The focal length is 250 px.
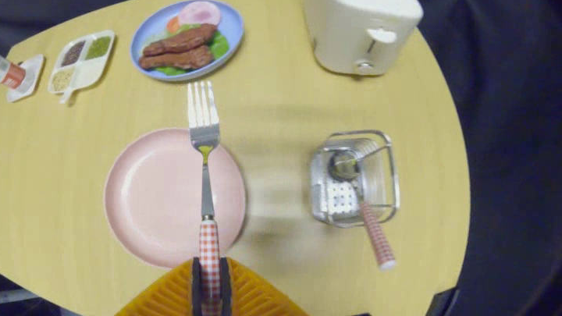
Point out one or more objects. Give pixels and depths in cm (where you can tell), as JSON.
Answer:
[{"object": "pink plate", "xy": [152, 199], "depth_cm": 30.6}, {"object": "spoon", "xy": [365, 210], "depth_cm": 23.4}, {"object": "fork", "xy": [204, 147], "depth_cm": 16.7}, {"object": "divided white tray", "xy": [82, 62], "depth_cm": 34.2}, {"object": "white toaster", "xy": [358, 19], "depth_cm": 23.6}, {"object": "wire cutlery holder", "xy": [356, 179]}]

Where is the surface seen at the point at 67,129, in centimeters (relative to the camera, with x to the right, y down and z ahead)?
(-37.9, -6.0, 33.0)

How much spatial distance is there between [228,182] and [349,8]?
0.934ft

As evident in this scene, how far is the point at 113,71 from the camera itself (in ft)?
1.20

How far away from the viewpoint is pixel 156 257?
275 mm

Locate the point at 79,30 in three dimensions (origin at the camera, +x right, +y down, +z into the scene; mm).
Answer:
(-467, -369, 385)

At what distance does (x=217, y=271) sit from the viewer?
0.12 metres

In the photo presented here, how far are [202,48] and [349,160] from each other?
28.7 cm

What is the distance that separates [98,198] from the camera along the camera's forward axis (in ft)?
1.00

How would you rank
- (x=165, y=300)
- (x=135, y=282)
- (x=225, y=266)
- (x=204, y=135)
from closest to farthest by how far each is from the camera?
(x=165, y=300) < (x=225, y=266) < (x=204, y=135) < (x=135, y=282)

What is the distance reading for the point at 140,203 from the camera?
0.30m

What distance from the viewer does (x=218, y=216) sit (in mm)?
306

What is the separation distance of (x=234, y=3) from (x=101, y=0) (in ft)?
1.46

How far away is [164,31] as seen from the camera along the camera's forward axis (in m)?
0.37

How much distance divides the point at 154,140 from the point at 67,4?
2.186 ft

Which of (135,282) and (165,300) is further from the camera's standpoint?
(135,282)

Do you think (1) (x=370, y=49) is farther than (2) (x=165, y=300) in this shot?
Yes

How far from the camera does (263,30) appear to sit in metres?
0.40
